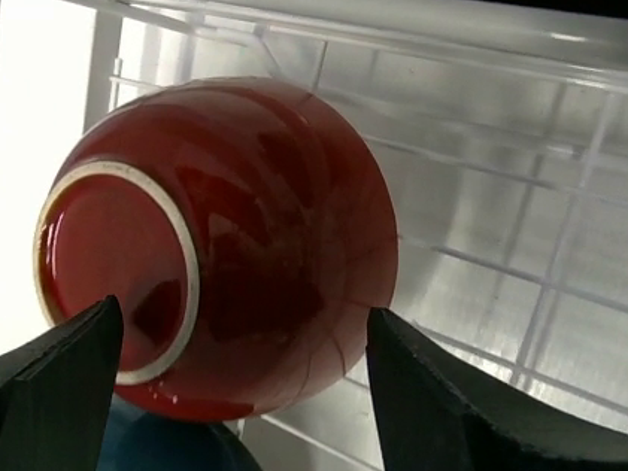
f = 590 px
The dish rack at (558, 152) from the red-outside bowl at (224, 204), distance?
My estimate is 0.122 metres.
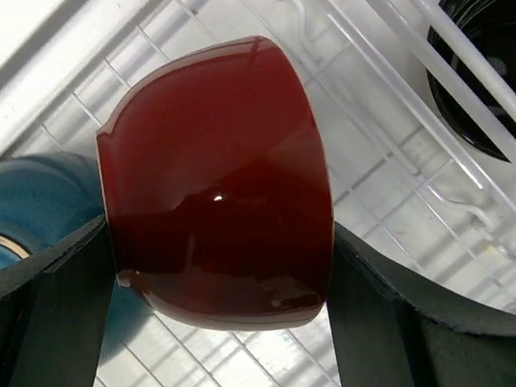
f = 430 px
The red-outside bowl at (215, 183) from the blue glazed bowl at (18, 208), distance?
My estimate is 0.113 metres.
